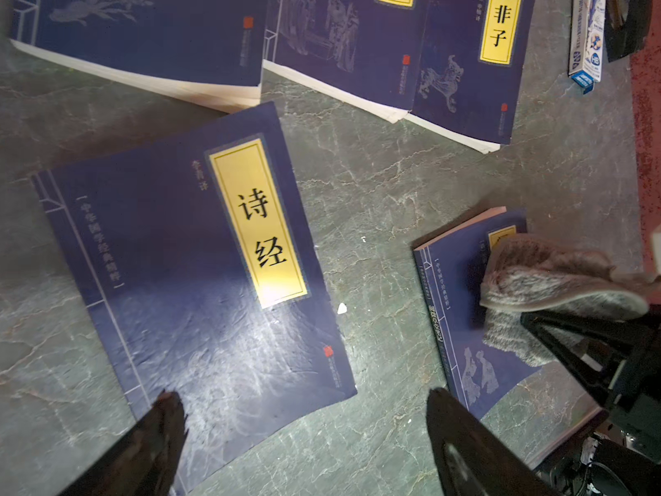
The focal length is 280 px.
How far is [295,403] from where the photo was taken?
185 mm

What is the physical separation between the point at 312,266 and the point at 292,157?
9.1 cm

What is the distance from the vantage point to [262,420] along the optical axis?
0.18 meters

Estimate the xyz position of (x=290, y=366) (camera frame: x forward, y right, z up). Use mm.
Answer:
(180, -27, -72)

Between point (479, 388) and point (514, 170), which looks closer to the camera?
point (479, 388)

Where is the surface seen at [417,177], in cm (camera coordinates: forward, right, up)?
(27.8, 8.2, 6.4)

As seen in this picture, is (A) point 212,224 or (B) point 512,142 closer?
(A) point 212,224

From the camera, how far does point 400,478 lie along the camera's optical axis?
0.874ft

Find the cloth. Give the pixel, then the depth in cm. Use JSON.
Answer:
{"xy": [548, 279], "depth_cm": 26.2}

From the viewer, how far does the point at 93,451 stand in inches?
6.02

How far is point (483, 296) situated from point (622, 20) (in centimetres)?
48.2

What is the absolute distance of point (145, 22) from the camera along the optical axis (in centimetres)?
15.5

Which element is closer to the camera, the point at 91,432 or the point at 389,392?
the point at 91,432

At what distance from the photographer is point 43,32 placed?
134 millimetres

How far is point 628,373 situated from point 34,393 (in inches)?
15.16

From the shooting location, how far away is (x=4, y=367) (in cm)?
13.4

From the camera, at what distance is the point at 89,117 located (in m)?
0.15

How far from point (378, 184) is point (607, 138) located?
445 mm
